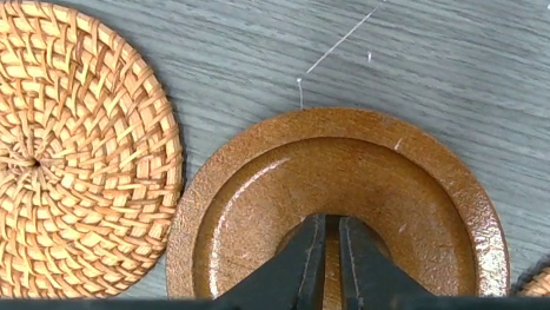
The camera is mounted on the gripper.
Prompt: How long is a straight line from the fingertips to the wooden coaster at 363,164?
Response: approx. 2.2 centimeters

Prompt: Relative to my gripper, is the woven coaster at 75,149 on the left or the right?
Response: left

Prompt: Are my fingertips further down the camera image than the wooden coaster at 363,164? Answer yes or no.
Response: yes

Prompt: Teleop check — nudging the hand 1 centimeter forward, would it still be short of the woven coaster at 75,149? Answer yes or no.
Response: yes

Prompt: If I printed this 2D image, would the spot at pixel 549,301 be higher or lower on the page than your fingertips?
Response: lower

